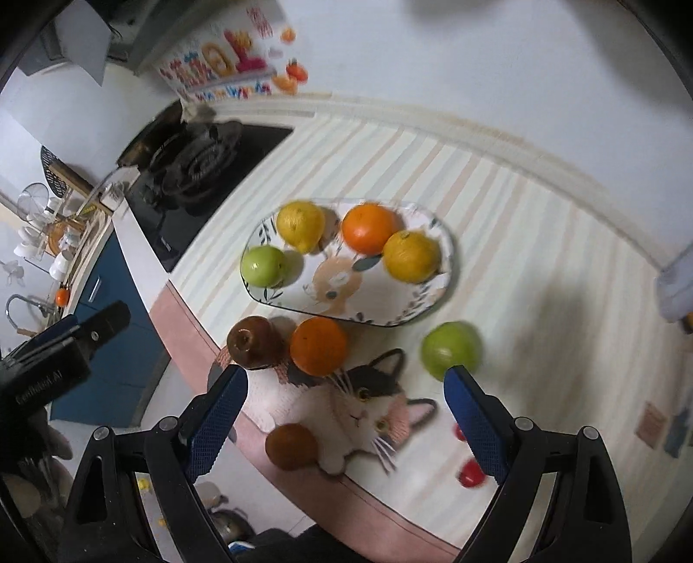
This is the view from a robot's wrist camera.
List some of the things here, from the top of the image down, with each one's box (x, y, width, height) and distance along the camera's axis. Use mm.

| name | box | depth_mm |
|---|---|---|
| small red tomato | [286, 59, 22, 24] | 399 |
| black frying pan | [117, 100, 67, 71] | 561 |
| black gas stove | [126, 121, 166, 151] | 521 |
| white oval plate | [243, 199, 211, 128] | 327 |
| yellow lemon | [276, 201, 49, 53] | 306 |
| orange fruit | [341, 203, 57, 53] | 285 |
| yellow lemon | [383, 230, 57, 54] | 255 |
| green apple | [240, 245, 45, 43] | 307 |
| dark red apple | [227, 316, 59, 54] | 278 |
| orange fruit | [289, 317, 59, 60] | 262 |
| green apple | [420, 321, 63, 60] | 226 |
| orange fruit | [265, 424, 53, 47] | 232 |
| small red tomato | [458, 458, 28, 30] | 194 |

